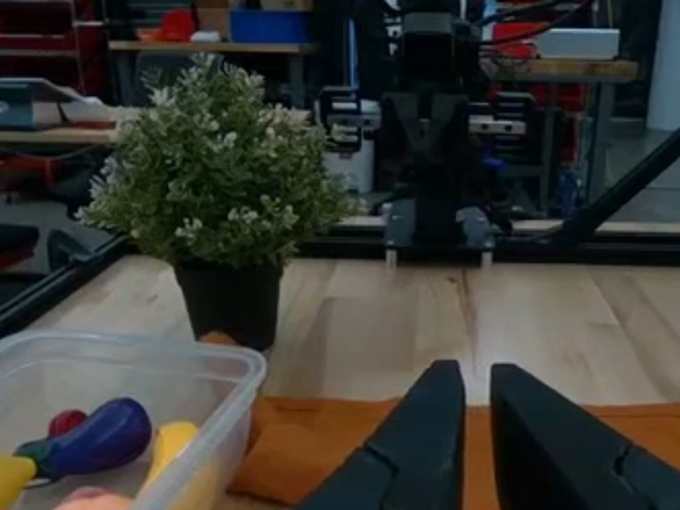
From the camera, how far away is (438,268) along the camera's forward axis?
28.36 inches

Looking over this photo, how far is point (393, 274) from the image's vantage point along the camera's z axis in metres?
0.70

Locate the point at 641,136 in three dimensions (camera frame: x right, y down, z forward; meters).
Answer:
(2.336, -0.916, 4.946)

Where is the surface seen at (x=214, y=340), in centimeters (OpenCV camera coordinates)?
(-8.9, 6.2, 49.4)

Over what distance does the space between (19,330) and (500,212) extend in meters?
0.52

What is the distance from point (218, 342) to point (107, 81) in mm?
4787

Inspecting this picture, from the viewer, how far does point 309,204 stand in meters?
0.49

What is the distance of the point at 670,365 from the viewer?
0.50 m

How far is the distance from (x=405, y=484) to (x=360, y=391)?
16.49 inches

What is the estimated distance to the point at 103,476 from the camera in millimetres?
382

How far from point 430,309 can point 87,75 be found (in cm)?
468.5

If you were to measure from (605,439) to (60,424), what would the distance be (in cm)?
39.3

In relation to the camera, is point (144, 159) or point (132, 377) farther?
point (144, 159)

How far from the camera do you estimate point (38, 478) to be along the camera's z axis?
0.37m

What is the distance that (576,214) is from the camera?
2.418 ft

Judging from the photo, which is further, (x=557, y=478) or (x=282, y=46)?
(x=282, y=46)

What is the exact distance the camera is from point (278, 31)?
13.579 ft

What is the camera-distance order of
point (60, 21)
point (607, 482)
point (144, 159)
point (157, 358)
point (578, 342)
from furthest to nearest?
1. point (60, 21)
2. point (578, 342)
3. point (144, 159)
4. point (157, 358)
5. point (607, 482)

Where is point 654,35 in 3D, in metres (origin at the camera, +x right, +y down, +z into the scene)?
(2.340, -1.633, 4.771)

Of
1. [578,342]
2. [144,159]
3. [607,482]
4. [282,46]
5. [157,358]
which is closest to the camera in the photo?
[607,482]

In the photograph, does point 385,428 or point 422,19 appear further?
point 422,19

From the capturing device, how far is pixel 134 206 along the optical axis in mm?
463

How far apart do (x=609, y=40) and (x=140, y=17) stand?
343.7cm
